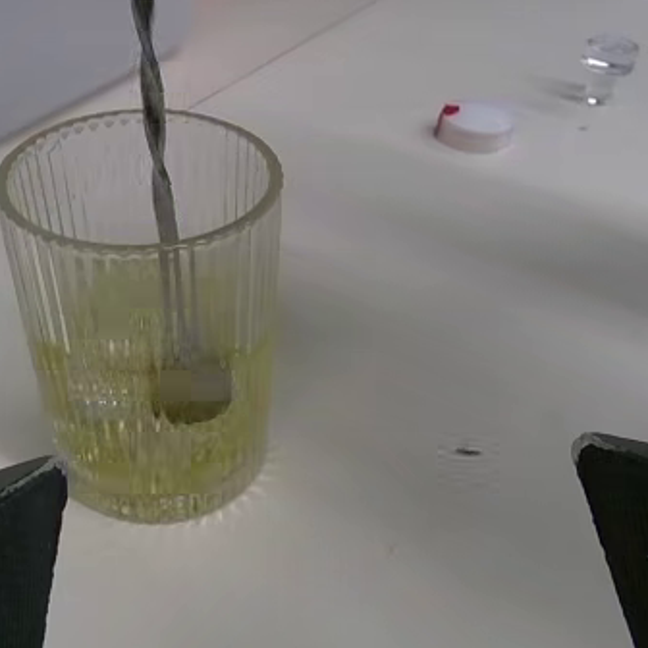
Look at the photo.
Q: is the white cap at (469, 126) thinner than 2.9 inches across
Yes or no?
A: yes
